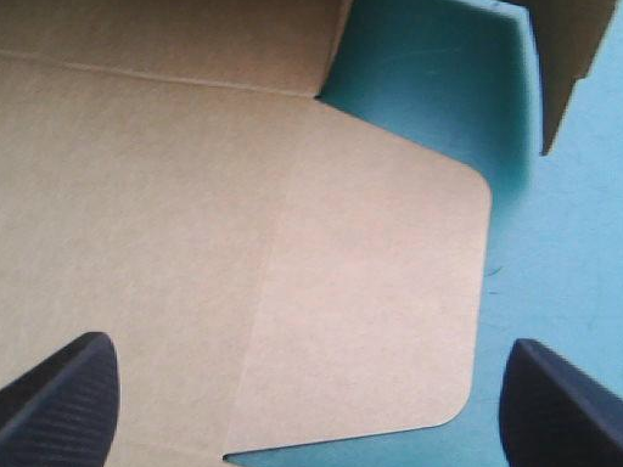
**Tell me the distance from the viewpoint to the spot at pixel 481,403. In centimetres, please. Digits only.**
25.9

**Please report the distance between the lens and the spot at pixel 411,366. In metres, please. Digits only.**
0.266

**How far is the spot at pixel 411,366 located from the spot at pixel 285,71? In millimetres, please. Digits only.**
170

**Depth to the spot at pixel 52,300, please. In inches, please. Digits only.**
11.3

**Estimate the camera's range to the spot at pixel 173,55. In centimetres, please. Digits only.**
33.6

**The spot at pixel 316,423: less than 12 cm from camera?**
no

